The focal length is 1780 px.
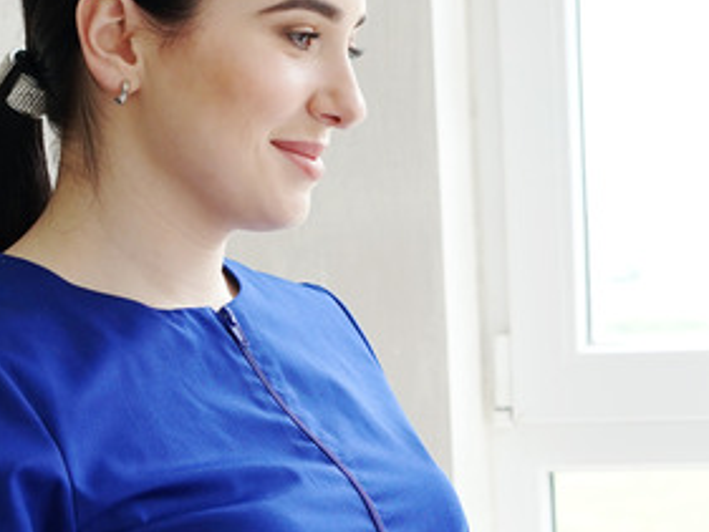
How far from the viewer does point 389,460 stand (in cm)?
149

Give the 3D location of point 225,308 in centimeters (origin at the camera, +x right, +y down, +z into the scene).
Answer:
(-10, 4, 147)

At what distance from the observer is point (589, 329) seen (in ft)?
8.24

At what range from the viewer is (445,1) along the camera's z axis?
2.41 meters

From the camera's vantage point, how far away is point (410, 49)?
236 cm

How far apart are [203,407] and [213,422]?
1cm

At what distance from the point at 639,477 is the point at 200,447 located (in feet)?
4.16

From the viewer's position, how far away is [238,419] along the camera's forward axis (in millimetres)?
1390

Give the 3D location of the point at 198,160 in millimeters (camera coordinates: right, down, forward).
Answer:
(-116, -79, 1374)

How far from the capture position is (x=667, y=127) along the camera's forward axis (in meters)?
2.49

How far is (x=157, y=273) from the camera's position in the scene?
1415mm

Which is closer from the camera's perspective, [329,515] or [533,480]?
[329,515]

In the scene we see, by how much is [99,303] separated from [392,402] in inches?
14.3

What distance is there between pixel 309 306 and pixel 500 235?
89 cm

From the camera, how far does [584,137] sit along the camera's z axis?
253 cm

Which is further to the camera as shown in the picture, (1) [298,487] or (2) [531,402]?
(2) [531,402]

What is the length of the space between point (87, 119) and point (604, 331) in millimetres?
1253

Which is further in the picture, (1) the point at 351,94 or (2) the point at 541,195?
(2) the point at 541,195

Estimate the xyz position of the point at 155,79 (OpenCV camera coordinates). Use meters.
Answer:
(-0.15, -0.14, 1.38)

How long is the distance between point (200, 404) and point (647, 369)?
119cm

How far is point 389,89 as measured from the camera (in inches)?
93.0
